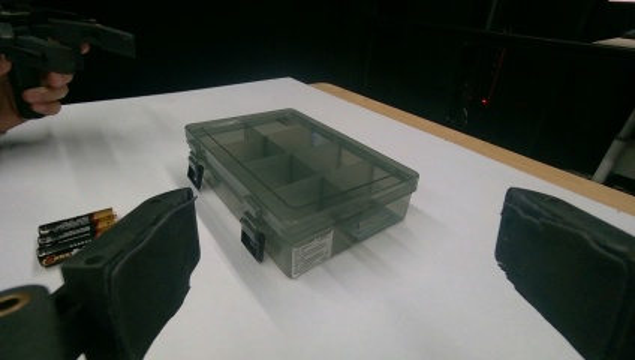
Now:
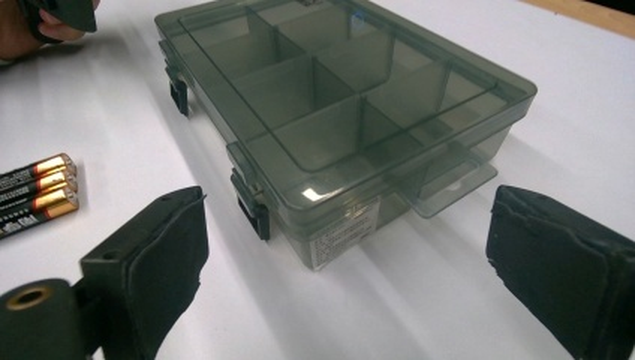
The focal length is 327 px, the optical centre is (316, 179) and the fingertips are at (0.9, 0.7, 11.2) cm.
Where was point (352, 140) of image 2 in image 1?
[317, 195]
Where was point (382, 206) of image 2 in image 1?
[334, 237]
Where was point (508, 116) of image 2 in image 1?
[404, 189]
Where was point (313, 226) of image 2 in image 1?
[295, 237]
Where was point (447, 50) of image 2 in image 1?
[371, 154]
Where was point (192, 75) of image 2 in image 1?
[216, 160]
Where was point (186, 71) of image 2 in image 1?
[208, 158]
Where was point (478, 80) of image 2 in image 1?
[388, 170]
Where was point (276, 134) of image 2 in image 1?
[274, 191]
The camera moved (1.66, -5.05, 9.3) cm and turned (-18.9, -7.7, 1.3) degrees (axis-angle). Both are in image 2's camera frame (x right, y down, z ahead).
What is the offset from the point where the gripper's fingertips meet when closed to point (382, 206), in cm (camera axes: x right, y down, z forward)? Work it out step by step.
Match in image 1: (334, 237)
Lens distortion: small
With the camera's turn undone = (334, 237) rotated by (18.9, 7.7, -1.3) degrees = (379, 127)
Parallax in y = 127 - 206 = -79 px
Pixels from centre = 127 - 179 = -52 px
Depth = (focal length · move down - pixels from centre · move ahead) / parallax = (327 · (-5.05) - (-52) · 9.3) / (-79) = (-1651.35 - (-483.6)) / (-79) = -1167.75 / (-79) = 14.8 cm
Right of the camera = (x - centre x) · depth / focal length = (382 - 316) · 14.8 / 327 = 3.0 cm
Down from the camera = (y - centre y) · depth / focal length = (206 - 179) · 14.8 / 327 = 1.2 cm
From the fingertips = (right, down, depth) - fingertips = (3.0, 1.2, 14.8) - (0.9, 0.7, 11.2) = (2.1, 0.5, 3.6) cm
If I closed now, would that point be between the fingertips? no
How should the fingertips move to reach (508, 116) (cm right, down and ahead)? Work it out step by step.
Match in image 1: (404, 189)
Lens distortion: small
With the camera's turn undone = (404, 189) rotated by (18.9, 7.7, -1.3) degrees = (458, 73)
Parallax in x = 458 - 508 = -50 px
Pixels from centre = 458 - 316 = 142 px
Depth = (focal length · move right - pixels from centre · move ahead) / parallax = (327 · 1.66 - 142 · 9.3) / (-50) = (542.82 - 1320.6) / (-50) = -777.78 / (-50) = 15.6 cm
Right of the camera = (x - centre x) · depth / focal length = (508 - 316) · 15.6 / 327 = 9.2 cm
Down from the camera = (y - centre y) · depth / focal length = (116 - 179) · 15.6 / 327 = -3.0 cm
From the fingertips = (right, down, depth) - fingertips = (9.2, -3.0, 15.6) - (0.9, 0.7, 11.2) = (8.3, -3.7, 4.4) cm
If I closed now, would that point be between the fingertips? no
